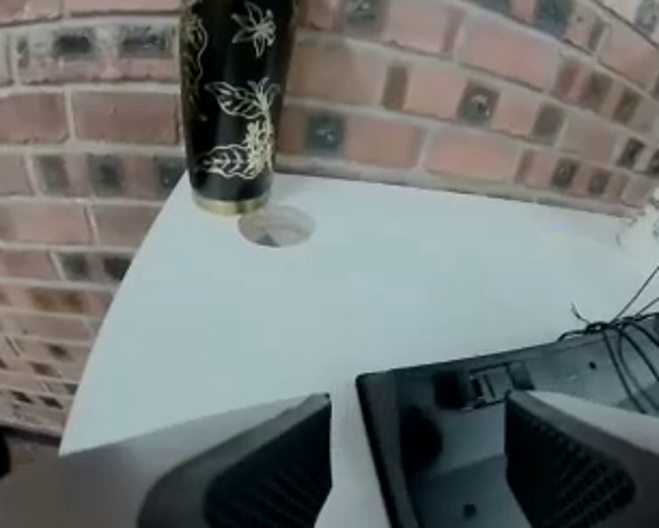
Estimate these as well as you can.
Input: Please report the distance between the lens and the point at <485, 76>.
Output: 27.4 cm
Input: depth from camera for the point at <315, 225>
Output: 27.0 cm
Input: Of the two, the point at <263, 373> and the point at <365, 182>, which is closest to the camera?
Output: The point at <263, 373>
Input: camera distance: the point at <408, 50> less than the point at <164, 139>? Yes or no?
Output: Yes
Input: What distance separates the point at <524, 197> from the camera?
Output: 37.3 cm
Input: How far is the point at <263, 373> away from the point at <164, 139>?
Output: 25.3 cm
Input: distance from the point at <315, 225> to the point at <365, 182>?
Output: 10.5 cm
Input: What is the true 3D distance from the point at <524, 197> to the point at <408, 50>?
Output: 24.8 cm
